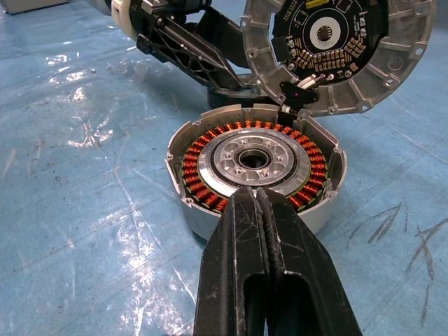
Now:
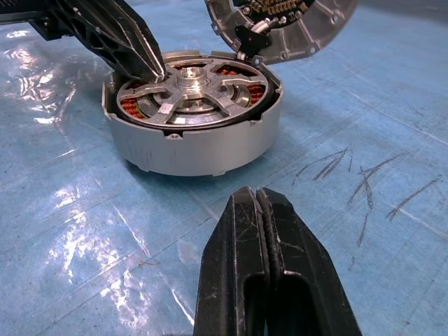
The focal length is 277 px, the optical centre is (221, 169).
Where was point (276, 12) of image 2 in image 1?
[323, 70]
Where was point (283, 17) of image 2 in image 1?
[331, 75]
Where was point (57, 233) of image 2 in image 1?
[126, 295]
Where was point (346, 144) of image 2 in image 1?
[399, 198]
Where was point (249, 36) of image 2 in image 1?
[295, 92]
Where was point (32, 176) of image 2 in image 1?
[99, 233]
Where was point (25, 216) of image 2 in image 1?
[96, 276]
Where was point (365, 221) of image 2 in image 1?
[426, 294]
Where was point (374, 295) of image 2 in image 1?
out of view
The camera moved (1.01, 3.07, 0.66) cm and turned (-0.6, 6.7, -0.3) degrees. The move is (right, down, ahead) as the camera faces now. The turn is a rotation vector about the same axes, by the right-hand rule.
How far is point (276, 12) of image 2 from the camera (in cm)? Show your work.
In image 1: (323, 70)
Lens distortion: small
With the camera's turn undone = (323, 70) rotated by (0.6, -6.7, 0.3) degrees = (288, 71)
Shift in y = 71 - 12 = 59 px
Pixels from centre = 71 - 169 = -98 px
Depth = (focal length · move down - pixels from centre · move ahead) / shift = (277 · 3.07 - (-98) · 0.66) / 59 = (850.39 - (-64.68)) / 59 = 915.07 / 59 = 15.5 cm
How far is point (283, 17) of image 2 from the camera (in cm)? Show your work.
In image 1: (331, 75)
Lens distortion: small
With the camera's turn undone = (331, 75) rotated by (0.6, -6.7, 0.3) degrees = (296, 76)
Shift in y = 76 - 17 = 59 px
Pixels from centre = 76 - 169 = -93 px
Depth = (focal length · move down - pixels from centre · move ahead) / shift = (277 · 3.07 - (-93) · 0.66) / 59 = (850.39 - (-61.38)) / 59 = 911.77 / 59 = 15.5 cm
